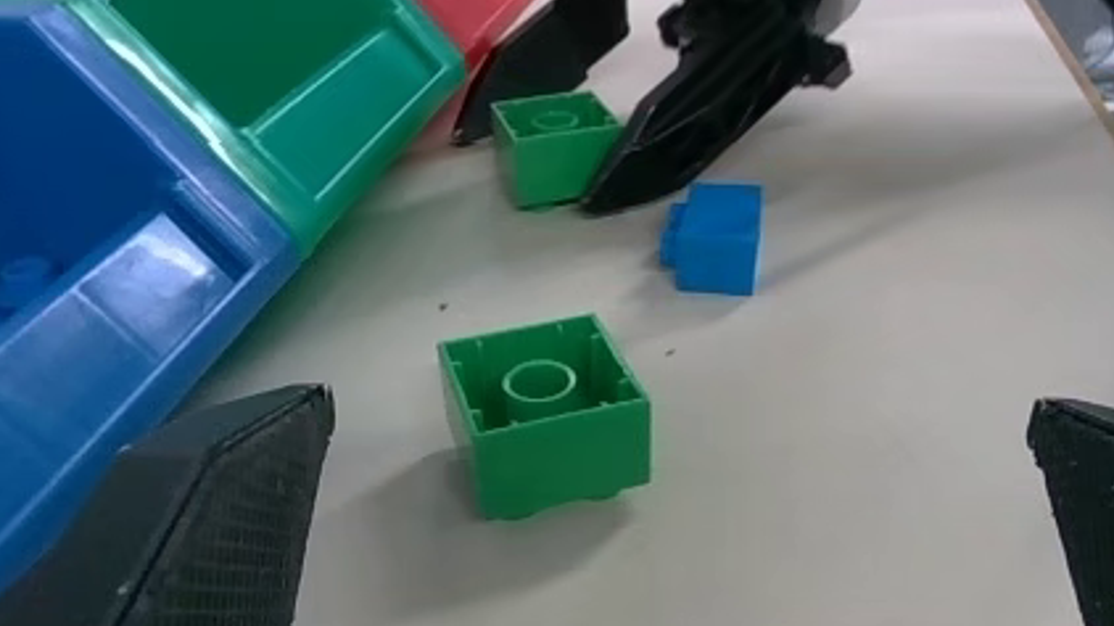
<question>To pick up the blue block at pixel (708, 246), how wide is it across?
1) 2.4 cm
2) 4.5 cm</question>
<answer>1)</answer>
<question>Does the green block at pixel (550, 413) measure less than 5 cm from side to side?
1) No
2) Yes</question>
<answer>2)</answer>
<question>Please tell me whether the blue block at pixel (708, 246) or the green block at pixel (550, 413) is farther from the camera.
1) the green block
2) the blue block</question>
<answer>2)</answer>
